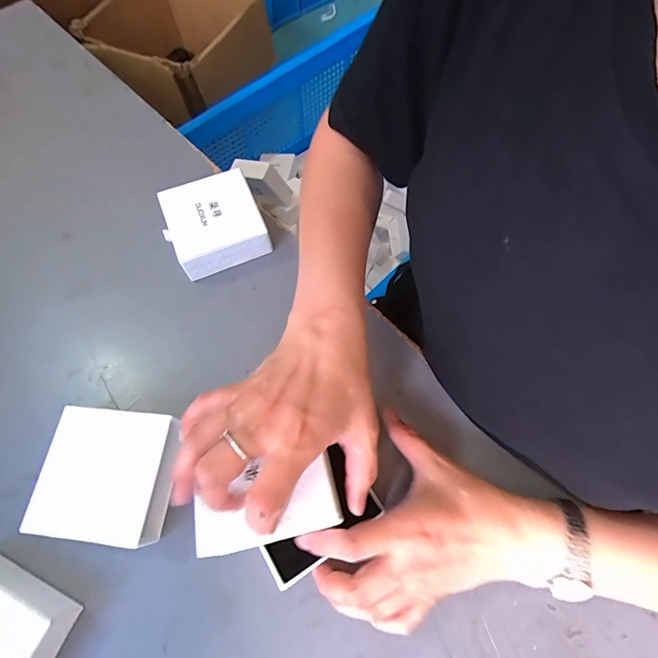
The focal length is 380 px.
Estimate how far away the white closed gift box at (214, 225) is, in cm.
39.6
